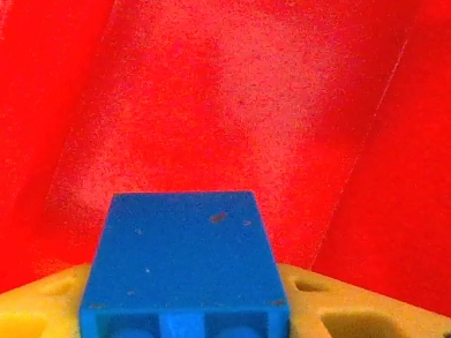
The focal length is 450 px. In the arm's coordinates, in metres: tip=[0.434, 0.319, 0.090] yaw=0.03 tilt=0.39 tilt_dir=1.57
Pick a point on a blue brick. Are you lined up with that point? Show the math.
Blue brick: pixel (186, 310)
Going straight down, the gripper lands at: (184, 290)
Offset right in the image ≈ 0.000 m
Offset up in the image ≈ 0.008 m (as if seen from straight overhead; perspective puts the point's pixel below the landing spot)
Image right, in the arm's axes = (cos(yaw), sin(yaw)) = (cos(0.03), sin(0.03)) = (1.000, 0.030)
Image up, in the arm's axes = (-sin(yaw), cos(yaw)) = (-0.030, 1.000)
Move = offset right · image right + offset up · image up = 0.000 · (1.000, 0.030) + 0.008 · (-0.030, 1.000) = (0.000, 0.008) m
Goal = tip + move = (0.434, 0.319) + (0.000, 0.008) = (0.434, 0.327) m
Distance to move = √(0.000² + 0.008²) = 0.008 m
Lined up (within 0.02 m)? 0.008 < 0.02, so yes
